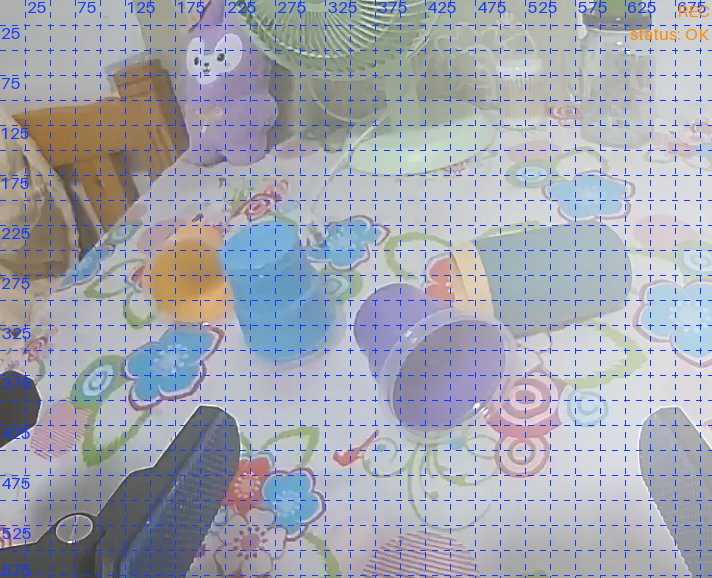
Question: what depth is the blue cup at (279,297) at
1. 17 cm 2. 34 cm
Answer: 2

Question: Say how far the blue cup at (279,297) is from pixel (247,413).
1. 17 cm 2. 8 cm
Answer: 2

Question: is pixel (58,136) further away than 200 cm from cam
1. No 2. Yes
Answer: 1

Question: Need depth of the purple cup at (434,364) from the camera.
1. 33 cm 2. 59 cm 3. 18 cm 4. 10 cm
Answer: 1

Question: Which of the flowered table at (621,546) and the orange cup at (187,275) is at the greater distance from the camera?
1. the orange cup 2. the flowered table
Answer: 1

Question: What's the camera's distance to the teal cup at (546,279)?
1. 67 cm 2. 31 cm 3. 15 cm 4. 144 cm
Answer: 2

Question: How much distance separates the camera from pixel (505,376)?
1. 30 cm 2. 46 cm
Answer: 1

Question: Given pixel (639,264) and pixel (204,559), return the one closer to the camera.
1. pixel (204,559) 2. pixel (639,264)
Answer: 1

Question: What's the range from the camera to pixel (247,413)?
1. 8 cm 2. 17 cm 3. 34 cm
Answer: 3

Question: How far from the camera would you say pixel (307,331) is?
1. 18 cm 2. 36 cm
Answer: 2

